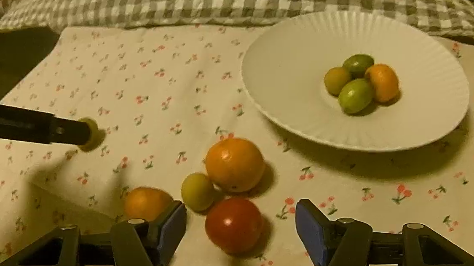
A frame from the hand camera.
**if the fingers only open to 0.051 meters, is the red tomato at column 235, row 221 narrow enough for them?
[A] Yes [B] No**
A

**The white plate at column 284, row 67 is fixed. To meet it, should the red tomato at column 235, row 221 go farther from the camera or closer to the camera? Select one of those two.
[A] farther [B] closer**
A

**With respect to the white plate at column 284, row 67, what is the relative position of the orange at column 235, row 164 along the camera's left/right, up/down and forward/back axes?
[A] 0.045 meters to the right, 0.084 meters up, 0.085 meters back [B] 0.045 meters to the left, 0.084 meters down, 0.085 meters back [C] 0.045 meters to the left, 0.084 meters up, 0.085 meters back [D] 0.045 meters to the right, 0.084 meters down, 0.085 meters back**
B

**Which way does the red tomato at column 235, row 221 have to go in the picture to reach the orange at column 235, row 164? Up or down?
[A] down [B] up**
B

**is the orange at column 235, row 164 too wide for a gripper opening of 0.09 meters?
[A] Yes [B] No**
B

